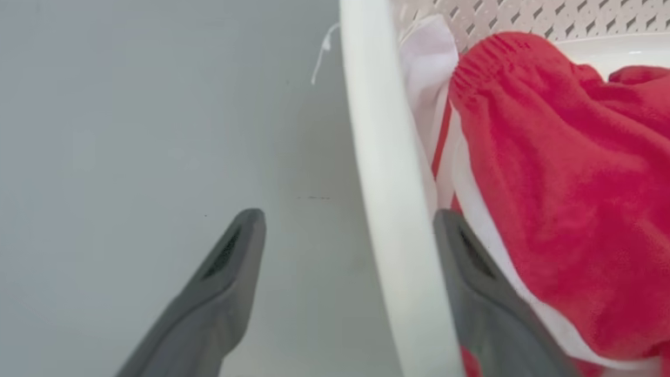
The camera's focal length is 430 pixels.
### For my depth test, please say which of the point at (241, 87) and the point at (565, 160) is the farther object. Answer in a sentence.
Between the point at (241, 87) and the point at (565, 160), the one lying at greater depth is the point at (241, 87).

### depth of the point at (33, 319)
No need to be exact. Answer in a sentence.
The point at (33, 319) has a depth from the camera of 21 cm.

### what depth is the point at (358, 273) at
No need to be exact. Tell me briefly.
The depth at the point at (358, 273) is 22 cm.

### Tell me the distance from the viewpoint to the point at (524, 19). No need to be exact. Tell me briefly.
The point at (524, 19) is at a depth of 20 cm.

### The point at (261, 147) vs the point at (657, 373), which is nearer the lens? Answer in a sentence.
Of the two, the point at (261, 147) and the point at (657, 373), the one nearest the camera is the point at (657, 373).

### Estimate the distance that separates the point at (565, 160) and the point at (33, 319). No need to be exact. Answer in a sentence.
The distance separating the point at (565, 160) and the point at (33, 319) is roughly 25 cm.

